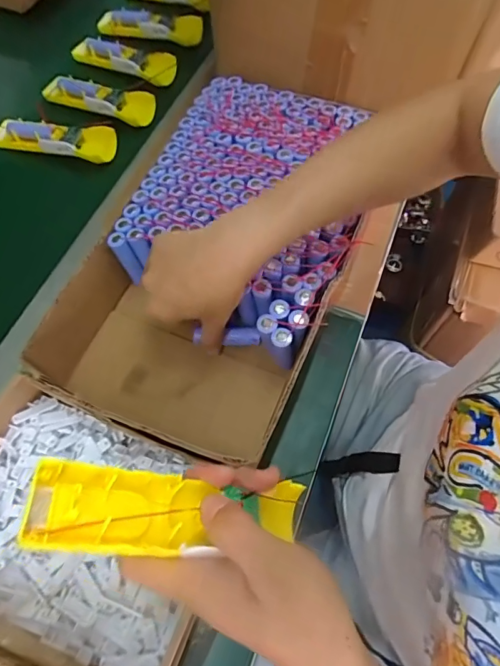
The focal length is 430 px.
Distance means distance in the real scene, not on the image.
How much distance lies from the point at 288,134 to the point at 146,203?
17.0 cm

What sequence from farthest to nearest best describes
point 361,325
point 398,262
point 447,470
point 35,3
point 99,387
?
point 398,262, point 35,3, point 361,325, point 99,387, point 447,470

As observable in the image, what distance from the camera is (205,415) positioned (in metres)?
0.41

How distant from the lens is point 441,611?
237 millimetres

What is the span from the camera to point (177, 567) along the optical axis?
8.71 inches

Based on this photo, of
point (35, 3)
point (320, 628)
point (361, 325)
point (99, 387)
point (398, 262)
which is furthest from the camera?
point (398, 262)

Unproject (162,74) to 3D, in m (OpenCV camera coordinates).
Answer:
(-0.120, -0.354, 0.594)

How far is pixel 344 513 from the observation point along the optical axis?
490 millimetres

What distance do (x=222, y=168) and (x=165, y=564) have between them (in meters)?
0.37

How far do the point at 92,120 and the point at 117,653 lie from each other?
2.014ft

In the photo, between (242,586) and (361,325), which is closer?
(242,586)

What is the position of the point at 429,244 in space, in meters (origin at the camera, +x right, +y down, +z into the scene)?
(0.537, -0.264, 1.295)

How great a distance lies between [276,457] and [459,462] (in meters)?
0.18

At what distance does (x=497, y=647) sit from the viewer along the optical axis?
0.20 m

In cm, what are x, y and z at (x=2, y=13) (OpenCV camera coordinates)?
(-39.7, -51.3, 69.6)

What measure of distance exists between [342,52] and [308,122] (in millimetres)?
75

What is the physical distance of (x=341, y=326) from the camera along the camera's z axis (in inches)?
18.07

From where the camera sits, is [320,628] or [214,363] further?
[214,363]

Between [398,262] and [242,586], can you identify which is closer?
[242,586]

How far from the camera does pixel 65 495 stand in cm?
22.4

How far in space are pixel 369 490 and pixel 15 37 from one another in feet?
2.93

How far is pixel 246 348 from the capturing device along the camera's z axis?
0.44 meters

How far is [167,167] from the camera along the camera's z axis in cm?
45.8
